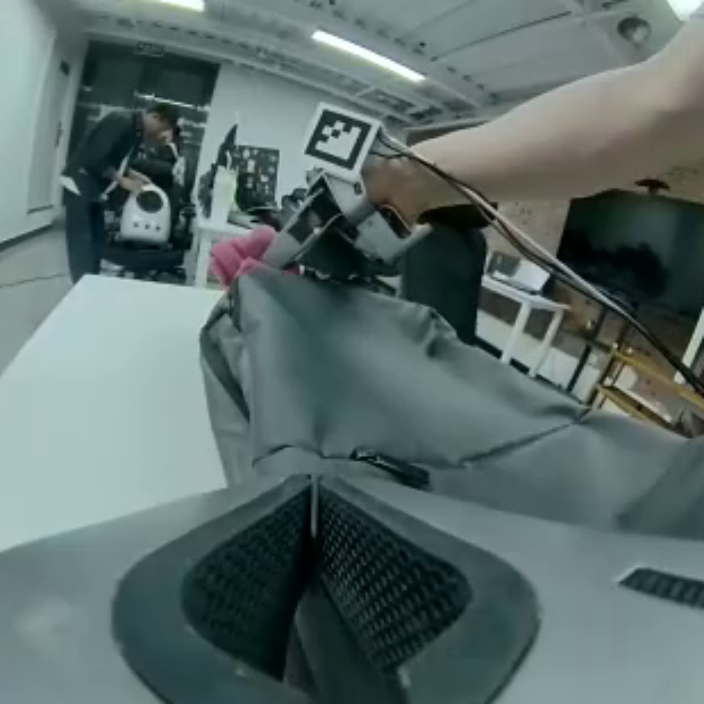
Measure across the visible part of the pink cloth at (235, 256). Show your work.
Physical size ≈ 8.0 cm
Endpoints: (212, 271), (273, 232)
Apparent size = √((273 - 212)² + (271 - 232)²) = 72 px
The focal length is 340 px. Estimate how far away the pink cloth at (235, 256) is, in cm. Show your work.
Distance = focal length · physical size / apparent size = 340 · 8.0 / 72 = 37.8 cm
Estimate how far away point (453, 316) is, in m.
0.886
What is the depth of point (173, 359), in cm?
35.5
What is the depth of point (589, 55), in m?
2.005
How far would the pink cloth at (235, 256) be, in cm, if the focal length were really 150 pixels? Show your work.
Distance = focal length · physical size / apparent size = 150 · 8.0 / 72 = 16.7 cm
